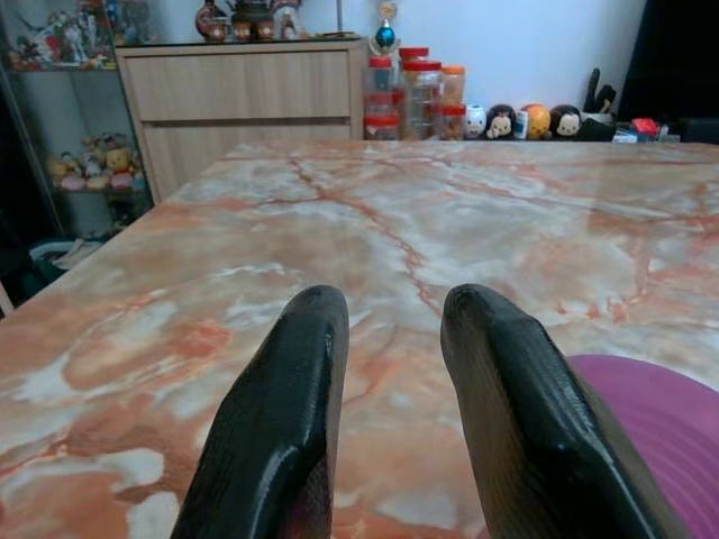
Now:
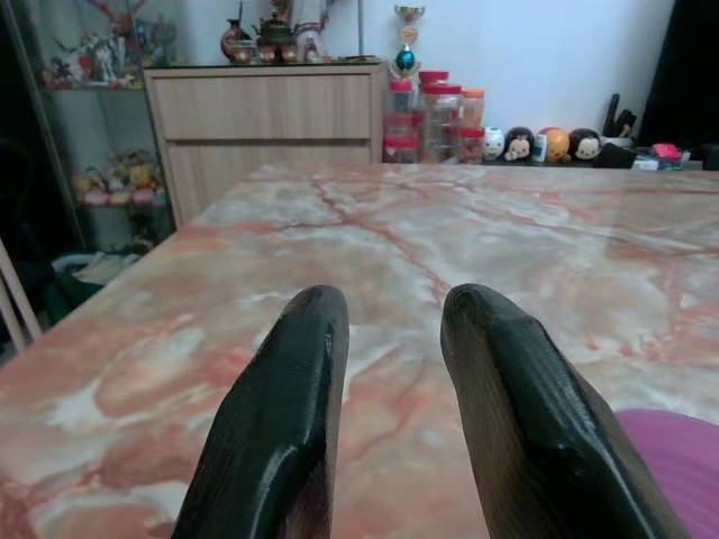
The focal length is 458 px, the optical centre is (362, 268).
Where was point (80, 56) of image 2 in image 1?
[48, 36]
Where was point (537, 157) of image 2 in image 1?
[519, 134]
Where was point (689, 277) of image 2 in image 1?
[657, 243]
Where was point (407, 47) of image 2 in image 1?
[386, 23]
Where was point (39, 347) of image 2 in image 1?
[8, 325]
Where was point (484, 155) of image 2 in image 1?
[466, 133]
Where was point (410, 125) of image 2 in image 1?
[391, 103]
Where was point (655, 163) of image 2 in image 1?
[634, 137]
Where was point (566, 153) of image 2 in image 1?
[548, 129]
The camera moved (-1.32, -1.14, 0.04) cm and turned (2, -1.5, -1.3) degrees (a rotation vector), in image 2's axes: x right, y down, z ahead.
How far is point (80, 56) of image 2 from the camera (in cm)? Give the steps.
Same point in image 1: (48, 36)
Lens distortion: small
Corrected for the turn = (48, 36) rotated by (-2, 1.5, 1.3) degrees = (75, 53)
Disparity in x = 75 − 80 = -5 px, too small to triangulate
Depth by eye ≈ 150.5 cm
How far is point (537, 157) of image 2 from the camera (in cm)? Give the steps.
Same point in image 1: (519, 134)
Lens distortion: small
Corrected for the turn = (519, 134) rotated by (-2, 1.5, 1.3) degrees = (534, 154)
Disparity in x = 534 − 537 = -3 px, too small to triangulate
Depth by eye ≈ 160.9 cm
